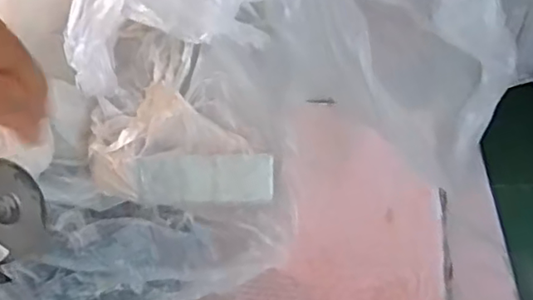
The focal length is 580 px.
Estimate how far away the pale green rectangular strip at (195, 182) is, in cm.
34.1
